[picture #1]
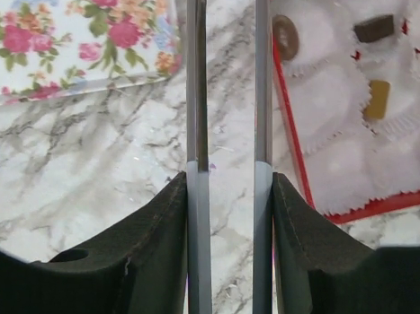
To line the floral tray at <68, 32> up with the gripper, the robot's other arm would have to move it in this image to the right.
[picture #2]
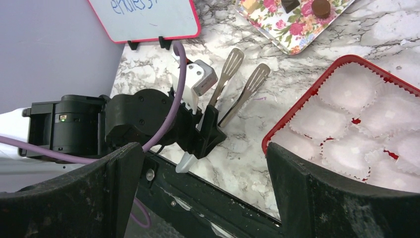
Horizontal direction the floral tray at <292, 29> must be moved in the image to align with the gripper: left.
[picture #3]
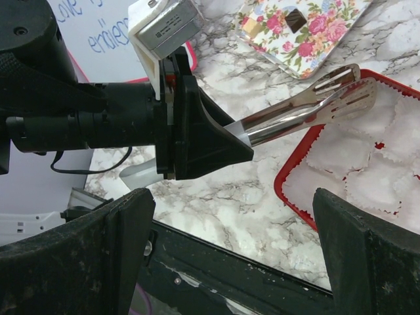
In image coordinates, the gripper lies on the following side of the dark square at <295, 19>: left.
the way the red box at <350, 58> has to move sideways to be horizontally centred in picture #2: left.
